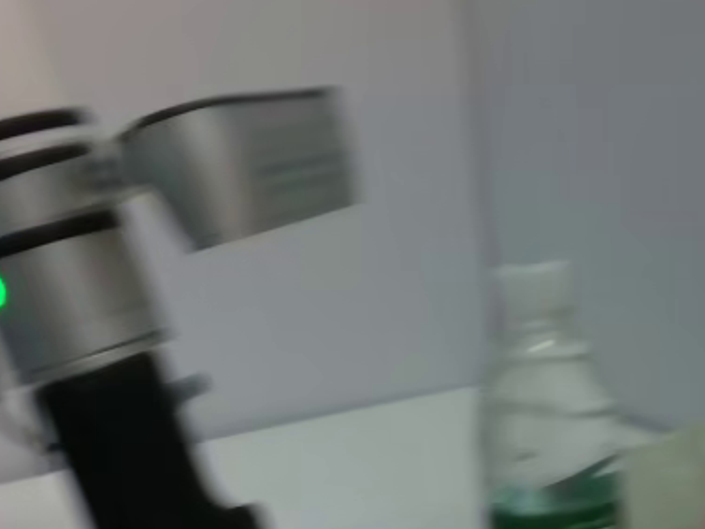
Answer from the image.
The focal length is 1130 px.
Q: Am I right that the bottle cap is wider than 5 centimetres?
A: no
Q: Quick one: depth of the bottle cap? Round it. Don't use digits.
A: forty-four centimetres
